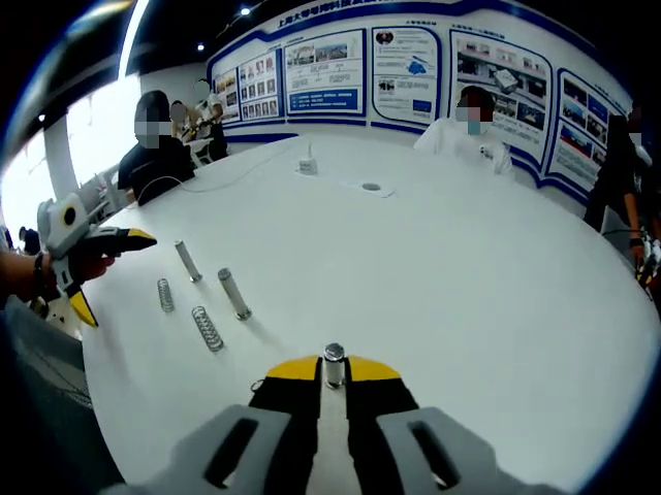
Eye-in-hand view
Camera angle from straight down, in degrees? Around 52°
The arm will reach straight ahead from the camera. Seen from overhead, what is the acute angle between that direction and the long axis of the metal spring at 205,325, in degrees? Around 45°
